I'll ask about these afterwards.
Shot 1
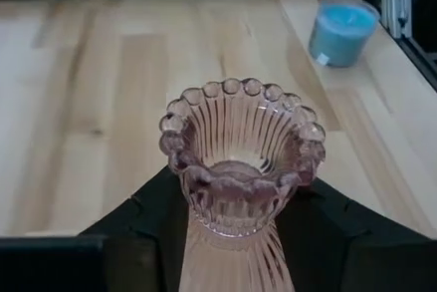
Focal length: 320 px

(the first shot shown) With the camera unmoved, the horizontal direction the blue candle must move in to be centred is left.
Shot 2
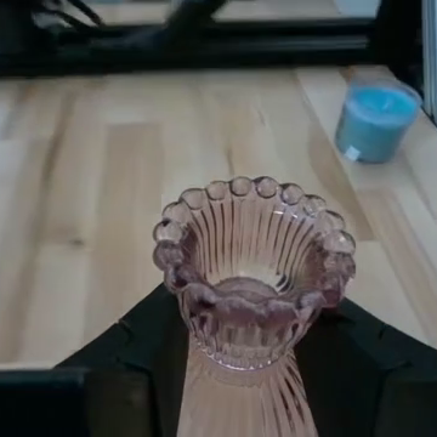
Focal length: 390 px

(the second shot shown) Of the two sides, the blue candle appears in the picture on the right.
